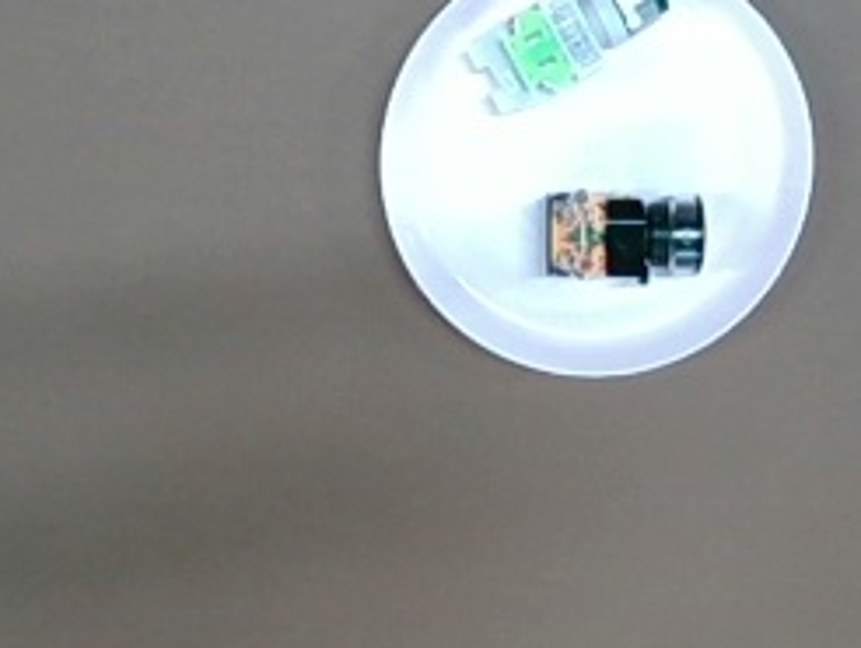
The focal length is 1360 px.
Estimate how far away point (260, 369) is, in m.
0.606
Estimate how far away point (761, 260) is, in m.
0.589
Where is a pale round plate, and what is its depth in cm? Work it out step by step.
Position in the image: (694, 110)
Endpoints: (379, 161), (810, 161)
Apparent size = 810 − 379 = 431 px
Actual size ≈ 18.4 cm
Distance = focal length × actual size / apparent size = 1360 × 18.4 / 431 = 58.1 cm
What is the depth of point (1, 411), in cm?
60.8
